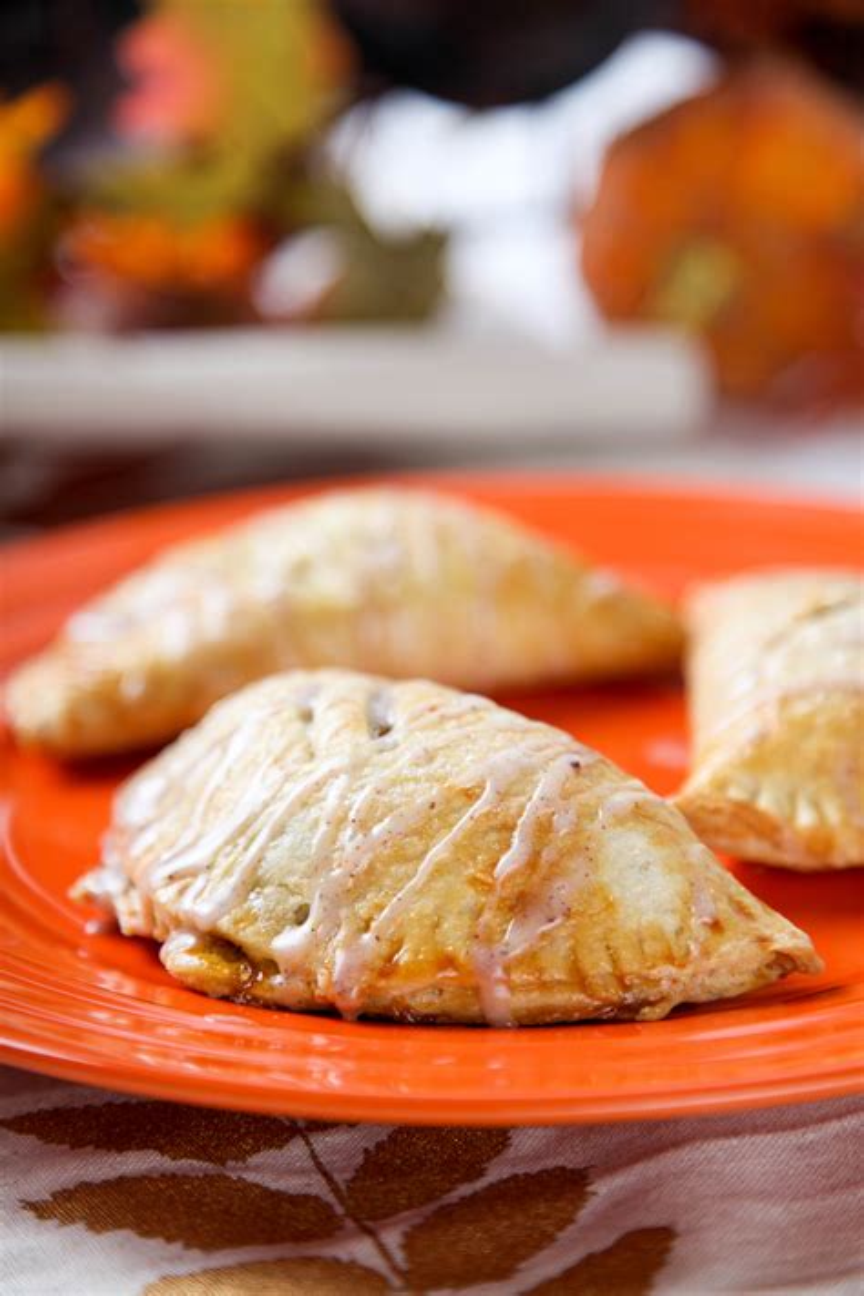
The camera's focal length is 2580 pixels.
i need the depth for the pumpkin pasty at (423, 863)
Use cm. 42.0 centimeters
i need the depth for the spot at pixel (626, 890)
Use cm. 41.9 centimeters
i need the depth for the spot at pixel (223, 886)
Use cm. 43.0 centimeters
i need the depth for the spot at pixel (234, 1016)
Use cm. 41.4 centimeters
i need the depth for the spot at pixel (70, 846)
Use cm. 49.7 centimeters
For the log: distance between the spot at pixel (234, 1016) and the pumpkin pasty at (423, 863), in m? 0.039 meters
